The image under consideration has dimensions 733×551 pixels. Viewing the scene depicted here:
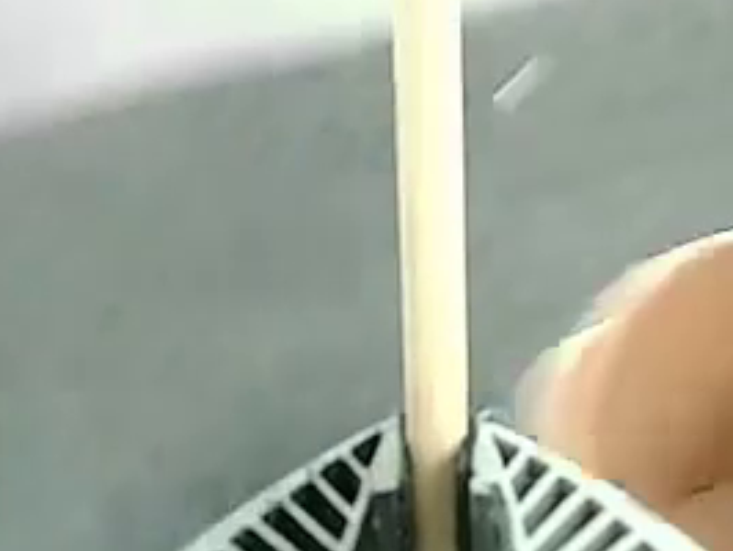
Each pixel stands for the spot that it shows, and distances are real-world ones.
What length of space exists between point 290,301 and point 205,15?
125 millimetres

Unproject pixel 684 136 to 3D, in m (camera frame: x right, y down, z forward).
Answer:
(0.114, -0.050, 0.436)

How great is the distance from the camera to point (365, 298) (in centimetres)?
42.2

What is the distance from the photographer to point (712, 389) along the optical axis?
0.220 meters

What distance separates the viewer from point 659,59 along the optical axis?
1.505 ft

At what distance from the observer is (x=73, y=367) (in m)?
0.428

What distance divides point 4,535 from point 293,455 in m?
0.091

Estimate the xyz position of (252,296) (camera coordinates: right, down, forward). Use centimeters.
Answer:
(-3.9, 0.7, 43.1)

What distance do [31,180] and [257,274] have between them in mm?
105

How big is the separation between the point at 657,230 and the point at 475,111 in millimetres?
87

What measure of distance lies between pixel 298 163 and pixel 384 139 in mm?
33

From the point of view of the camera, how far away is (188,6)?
0.475 metres

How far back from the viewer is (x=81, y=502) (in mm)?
398

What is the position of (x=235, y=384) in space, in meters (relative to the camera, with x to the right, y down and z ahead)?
(-0.042, 0.035, 0.412)

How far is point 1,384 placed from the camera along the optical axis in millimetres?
430

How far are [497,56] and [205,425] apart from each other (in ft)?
0.592

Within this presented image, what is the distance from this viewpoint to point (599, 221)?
42.2 cm

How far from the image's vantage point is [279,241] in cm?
44.3
